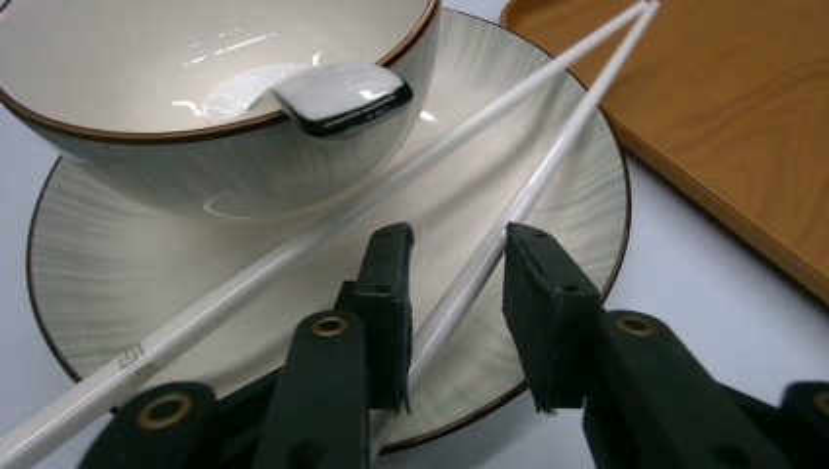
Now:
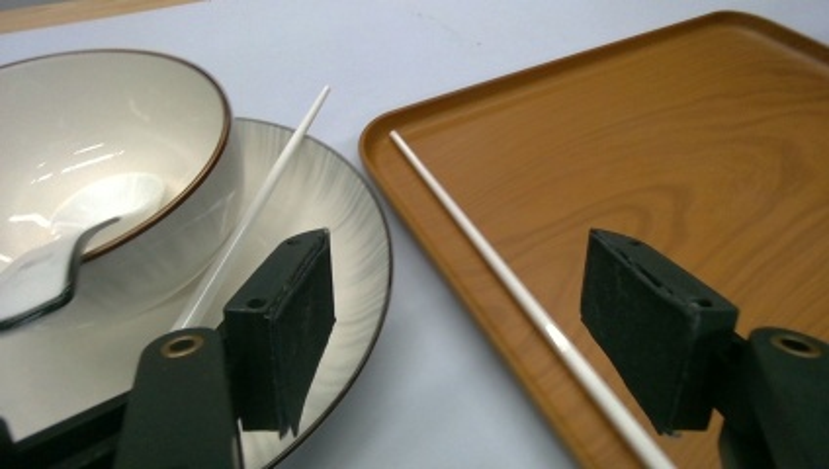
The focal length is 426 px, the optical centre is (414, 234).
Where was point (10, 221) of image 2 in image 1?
[173, 106]
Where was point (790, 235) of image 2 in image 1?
out of view
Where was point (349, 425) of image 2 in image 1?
hidden
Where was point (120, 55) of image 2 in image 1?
out of view
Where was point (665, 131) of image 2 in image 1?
out of view
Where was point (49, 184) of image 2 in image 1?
[201, 69]
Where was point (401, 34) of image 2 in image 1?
out of view
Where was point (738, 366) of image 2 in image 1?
on the gripper
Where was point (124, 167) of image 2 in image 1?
[272, 50]
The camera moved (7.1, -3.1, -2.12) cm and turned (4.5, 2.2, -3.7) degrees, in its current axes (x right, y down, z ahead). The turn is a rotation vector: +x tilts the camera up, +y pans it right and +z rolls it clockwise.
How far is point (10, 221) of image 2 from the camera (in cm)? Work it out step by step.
Match in image 1: (173, 106)
Lens distortion: small
Corrected for the turn = (173, 106) rotated by (-4.5, -2.2, 3.7) degrees = (164, 124)
Disparity in x = 164 − 10 = 154 px
Pixels from centre = 164 − 414 = -250 px
Depth = (focal length × move right − pixels from centre × move ahead) / disparity = (426 × 7.1 − (-250) × (-2.12)) / 154 = (3024.6 − 530) / 154 = 2494.6 / 154 = 16.2 cm
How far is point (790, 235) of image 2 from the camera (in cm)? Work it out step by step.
Match in image 1: out of view, so can't triangulate
Estimated depth ≈ 22.1 cm
